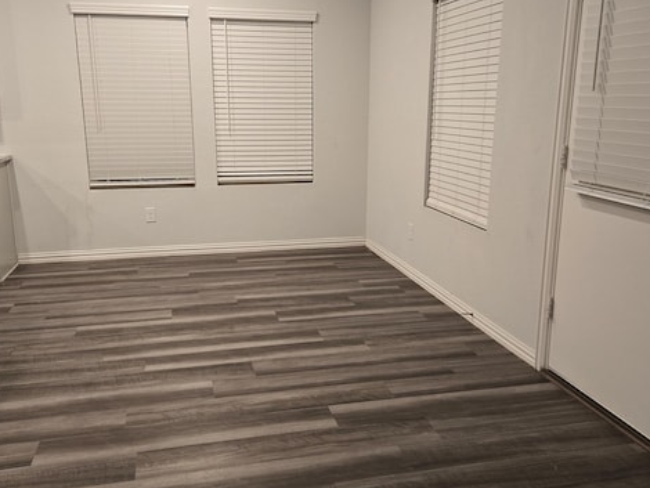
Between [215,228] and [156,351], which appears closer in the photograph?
[156,351]

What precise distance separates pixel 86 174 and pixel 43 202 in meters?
0.43

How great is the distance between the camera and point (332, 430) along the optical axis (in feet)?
7.88

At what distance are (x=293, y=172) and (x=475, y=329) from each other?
241cm

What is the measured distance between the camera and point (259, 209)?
205 inches

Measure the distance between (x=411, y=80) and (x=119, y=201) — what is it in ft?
8.70

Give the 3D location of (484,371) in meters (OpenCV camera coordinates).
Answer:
(0.82, 0.66, 2.97)

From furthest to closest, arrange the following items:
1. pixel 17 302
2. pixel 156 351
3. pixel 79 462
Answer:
1. pixel 17 302
2. pixel 156 351
3. pixel 79 462

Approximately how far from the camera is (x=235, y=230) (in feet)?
17.0

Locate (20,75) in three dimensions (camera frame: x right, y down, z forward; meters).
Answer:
(-2.46, -1.36, 4.46)

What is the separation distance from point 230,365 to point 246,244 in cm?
238

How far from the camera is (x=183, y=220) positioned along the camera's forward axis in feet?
16.6

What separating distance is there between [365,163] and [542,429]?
11.0 ft

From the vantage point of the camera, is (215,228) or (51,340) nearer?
(51,340)

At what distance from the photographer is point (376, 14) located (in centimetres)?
493

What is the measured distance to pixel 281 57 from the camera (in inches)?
195

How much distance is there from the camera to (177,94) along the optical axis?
4783 mm

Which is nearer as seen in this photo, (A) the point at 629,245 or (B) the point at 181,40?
(A) the point at 629,245

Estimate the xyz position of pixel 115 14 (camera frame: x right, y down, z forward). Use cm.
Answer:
(-170, -186, 450)

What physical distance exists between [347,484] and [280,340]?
1296 mm

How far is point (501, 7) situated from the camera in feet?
10.6

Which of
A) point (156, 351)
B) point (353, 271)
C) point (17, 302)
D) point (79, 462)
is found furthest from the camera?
point (353, 271)

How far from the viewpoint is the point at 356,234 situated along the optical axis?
5513mm
